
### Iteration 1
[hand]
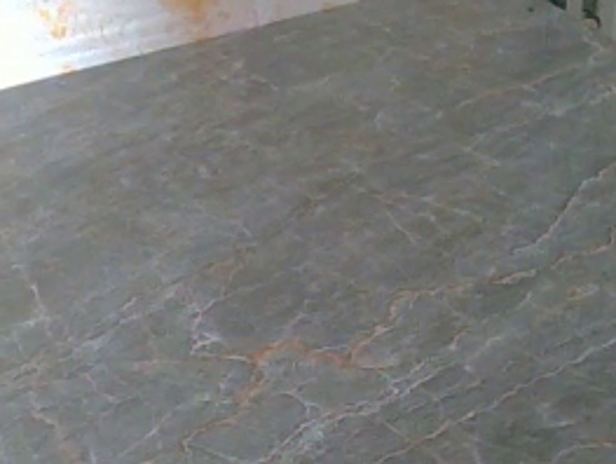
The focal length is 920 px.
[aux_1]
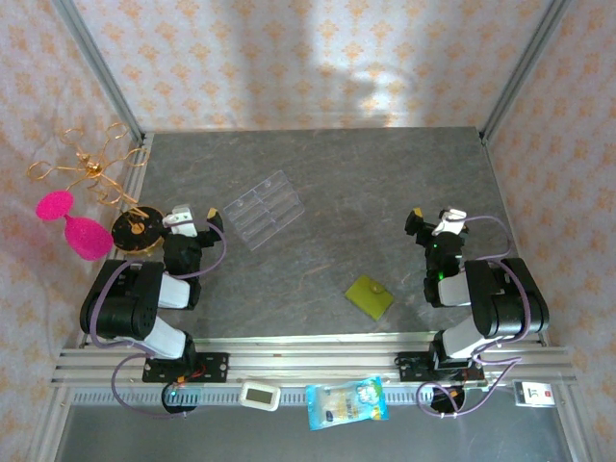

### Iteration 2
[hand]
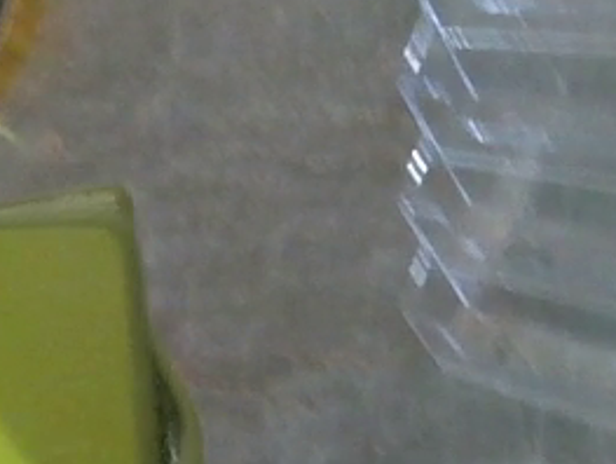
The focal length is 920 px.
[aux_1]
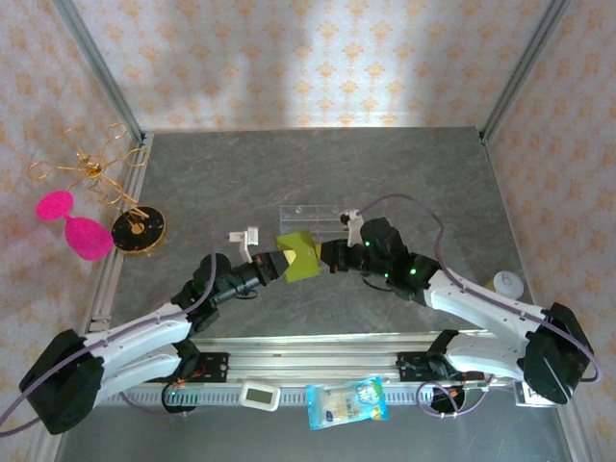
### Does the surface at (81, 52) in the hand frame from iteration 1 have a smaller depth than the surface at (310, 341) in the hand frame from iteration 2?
No

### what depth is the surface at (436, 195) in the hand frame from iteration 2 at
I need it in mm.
Roughly 325mm

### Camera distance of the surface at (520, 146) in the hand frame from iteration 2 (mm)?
Roughly 249mm

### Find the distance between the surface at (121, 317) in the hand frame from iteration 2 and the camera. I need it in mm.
Roughly 97mm

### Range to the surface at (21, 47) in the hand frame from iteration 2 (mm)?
Roughly 530mm

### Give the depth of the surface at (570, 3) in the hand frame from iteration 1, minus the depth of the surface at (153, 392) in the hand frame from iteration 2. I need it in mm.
425mm

